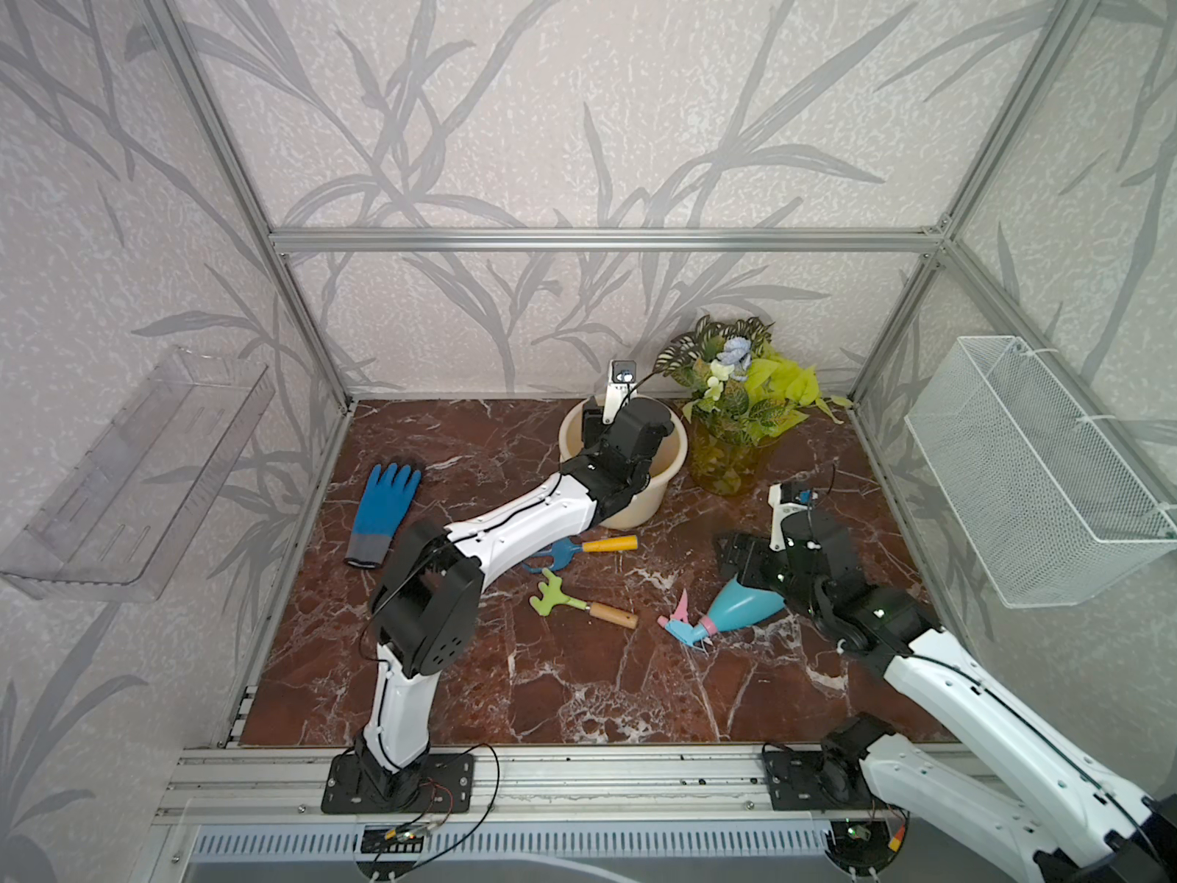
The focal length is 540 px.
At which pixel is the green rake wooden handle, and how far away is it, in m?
(552, 594), 0.929 m
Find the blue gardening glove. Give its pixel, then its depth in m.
(385, 499), 1.045 m
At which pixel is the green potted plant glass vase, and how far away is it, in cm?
(744, 394), 93.8 cm
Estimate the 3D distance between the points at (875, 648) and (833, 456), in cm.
66.7
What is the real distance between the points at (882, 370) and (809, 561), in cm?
76.4
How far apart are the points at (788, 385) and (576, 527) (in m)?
0.53
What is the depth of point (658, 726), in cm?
80.0
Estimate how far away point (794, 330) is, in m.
1.15
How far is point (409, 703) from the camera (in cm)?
57.2
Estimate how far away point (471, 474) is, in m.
1.10
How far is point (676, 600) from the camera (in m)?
0.92
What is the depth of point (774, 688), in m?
0.84
